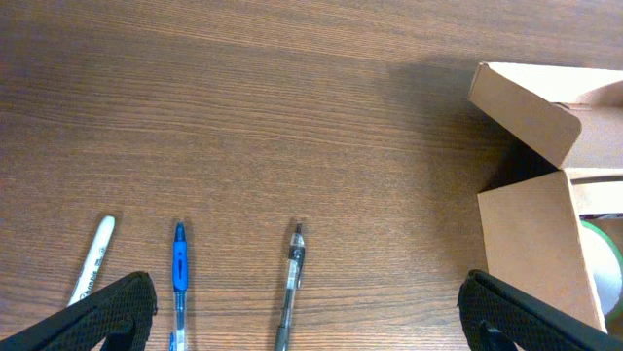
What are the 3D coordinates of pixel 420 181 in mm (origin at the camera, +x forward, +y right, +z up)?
(326, 111, -6)

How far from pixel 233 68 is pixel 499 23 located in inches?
13.24

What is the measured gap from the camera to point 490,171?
341 millimetres

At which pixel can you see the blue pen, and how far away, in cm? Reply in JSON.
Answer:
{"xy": [180, 284], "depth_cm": 26.0}

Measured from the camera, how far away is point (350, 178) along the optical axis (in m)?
0.315

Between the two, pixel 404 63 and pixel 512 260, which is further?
pixel 404 63

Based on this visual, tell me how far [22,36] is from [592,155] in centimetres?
51.1

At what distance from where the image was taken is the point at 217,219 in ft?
0.942

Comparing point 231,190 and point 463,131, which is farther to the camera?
point 463,131

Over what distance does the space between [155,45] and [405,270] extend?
335mm

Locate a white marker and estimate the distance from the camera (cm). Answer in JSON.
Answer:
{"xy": [92, 273], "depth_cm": 25.4}

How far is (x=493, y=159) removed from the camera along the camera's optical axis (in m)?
0.346

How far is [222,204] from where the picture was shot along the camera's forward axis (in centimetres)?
29.1

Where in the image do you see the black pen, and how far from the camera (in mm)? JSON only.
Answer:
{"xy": [293, 278], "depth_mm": 279}

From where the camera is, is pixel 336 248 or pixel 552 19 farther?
pixel 552 19

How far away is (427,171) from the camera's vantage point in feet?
1.084

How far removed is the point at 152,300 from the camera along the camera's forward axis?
0.312ft

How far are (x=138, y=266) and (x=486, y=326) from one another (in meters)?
0.271

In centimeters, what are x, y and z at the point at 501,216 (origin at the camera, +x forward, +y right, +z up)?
(29.8, 18.0, -3.8)

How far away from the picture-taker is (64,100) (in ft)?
0.960
